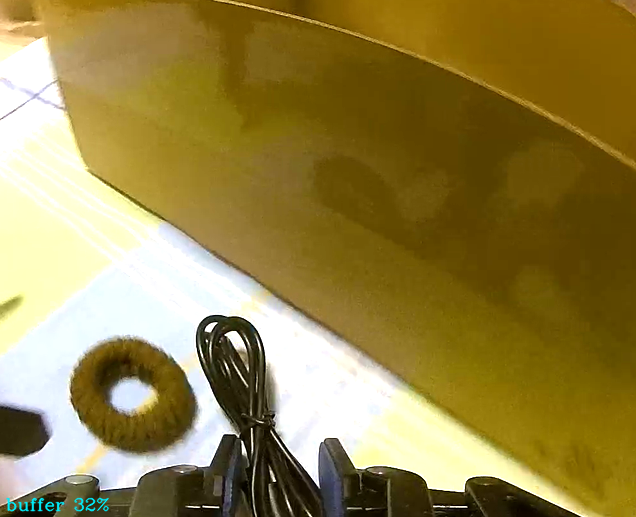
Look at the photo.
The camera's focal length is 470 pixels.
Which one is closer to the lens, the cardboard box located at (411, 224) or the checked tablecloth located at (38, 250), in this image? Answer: I'd say the cardboard box.
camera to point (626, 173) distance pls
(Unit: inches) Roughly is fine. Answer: Around 3 inches.
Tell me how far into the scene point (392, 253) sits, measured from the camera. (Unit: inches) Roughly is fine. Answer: 6 inches from the camera.
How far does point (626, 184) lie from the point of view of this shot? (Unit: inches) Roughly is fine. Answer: The depth is 3 inches.
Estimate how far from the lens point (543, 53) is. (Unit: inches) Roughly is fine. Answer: The depth is 10 inches.
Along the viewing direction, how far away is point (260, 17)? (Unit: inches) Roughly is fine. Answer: I'd estimate 5 inches.
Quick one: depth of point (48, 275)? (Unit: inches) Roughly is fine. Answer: Maybe 8 inches.
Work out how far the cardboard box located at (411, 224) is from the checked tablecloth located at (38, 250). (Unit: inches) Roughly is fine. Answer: Around 8 inches, point to point.
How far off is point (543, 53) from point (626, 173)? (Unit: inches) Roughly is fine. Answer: Straight line: 9 inches.
